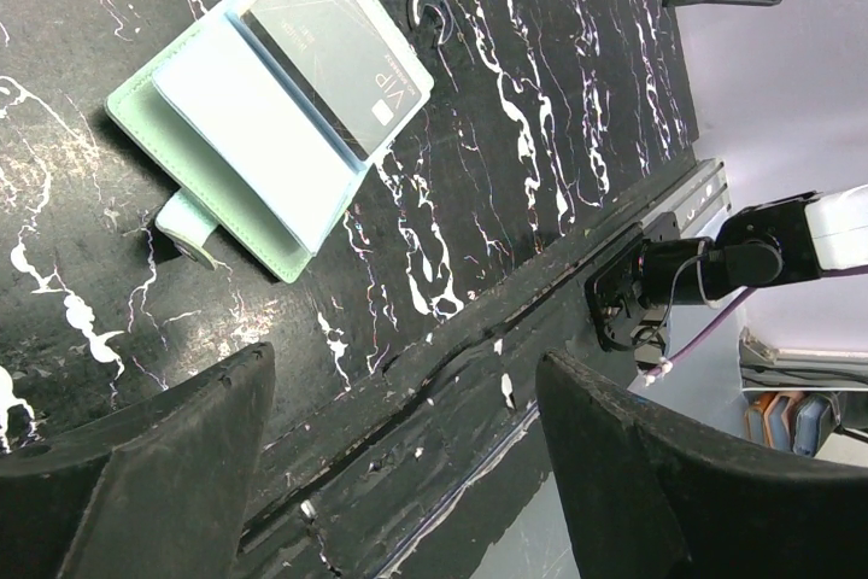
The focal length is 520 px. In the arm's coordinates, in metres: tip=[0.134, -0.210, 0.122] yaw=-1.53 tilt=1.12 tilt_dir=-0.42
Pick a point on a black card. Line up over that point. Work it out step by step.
Black card: pixel (320, 36)
Going straight down, the gripper lands at: (231, 345)
Offset right in the picture ≈ 0.029 m
Offset up in the picture ≈ 0.145 m
Picture right, in the arm's axes = (cos(yaw), sin(yaw)) = (cos(-1.53), sin(-1.53)) = (0.041, -0.999)
Picture up, in the arm's axes = (-sin(yaw), cos(yaw)) = (0.999, 0.041)
Move = offset right * picture right + offset up * picture up = 0.029 * (0.041, -0.999) + 0.145 * (0.999, 0.041) = (0.146, -0.023) m
New position = tip + move = (0.134, -0.210) + (0.146, -0.023) = (0.280, -0.233) m
Distance to move = sqrt(0.146^2 + (-0.023)^2) = 0.148 m
Lined up before moving (within 0.02 m)? 0.148 >= 0.02, so no
